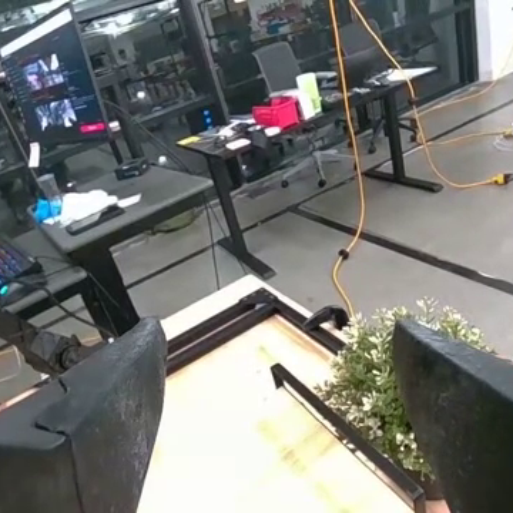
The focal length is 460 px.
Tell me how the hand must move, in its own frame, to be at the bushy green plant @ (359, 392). 9.8 centimetres right / 21.7 centimetres down / 26.6 centimetres forward
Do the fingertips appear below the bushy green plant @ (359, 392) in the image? no
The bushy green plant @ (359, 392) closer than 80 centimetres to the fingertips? yes
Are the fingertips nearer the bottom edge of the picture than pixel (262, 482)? no
